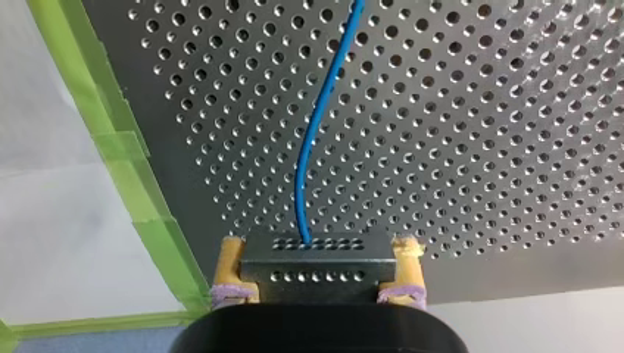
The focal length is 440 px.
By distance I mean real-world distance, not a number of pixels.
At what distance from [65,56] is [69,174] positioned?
0.368ft

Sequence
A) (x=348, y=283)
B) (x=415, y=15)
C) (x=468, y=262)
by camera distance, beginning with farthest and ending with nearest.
(x=468, y=262)
(x=415, y=15)
(x=348, y=283)

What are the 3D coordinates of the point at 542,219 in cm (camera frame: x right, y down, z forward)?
(19.6, 2.7, 38.1)

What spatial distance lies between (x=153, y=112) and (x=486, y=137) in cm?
25.8

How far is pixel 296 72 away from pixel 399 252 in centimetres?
22.4

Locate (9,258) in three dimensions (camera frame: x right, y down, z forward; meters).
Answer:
(-0.321, 0.073, 0.469)

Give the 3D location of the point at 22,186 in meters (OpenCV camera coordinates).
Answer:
(-0.267, -0.003, 0.408)

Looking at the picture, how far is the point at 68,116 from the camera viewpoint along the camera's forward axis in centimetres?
35.9

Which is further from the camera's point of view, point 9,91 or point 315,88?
point 9,91

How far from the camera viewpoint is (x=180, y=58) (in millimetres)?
322

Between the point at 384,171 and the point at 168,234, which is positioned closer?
the point at 384,171

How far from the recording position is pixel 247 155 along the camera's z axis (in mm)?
366

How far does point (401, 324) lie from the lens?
0.080 meters

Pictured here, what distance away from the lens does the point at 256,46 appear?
0.313m

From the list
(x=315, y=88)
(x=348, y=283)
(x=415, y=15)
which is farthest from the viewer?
(x=315, y=88)

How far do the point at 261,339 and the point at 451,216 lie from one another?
0.334 metres

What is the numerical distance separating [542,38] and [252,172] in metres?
0.236

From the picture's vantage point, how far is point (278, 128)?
348 mm

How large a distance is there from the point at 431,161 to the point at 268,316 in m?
0.295

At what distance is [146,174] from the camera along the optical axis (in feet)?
1.259

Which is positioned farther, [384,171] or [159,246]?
[159,246]

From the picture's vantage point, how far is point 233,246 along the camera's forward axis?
12.4 cm

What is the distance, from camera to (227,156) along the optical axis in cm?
36.6
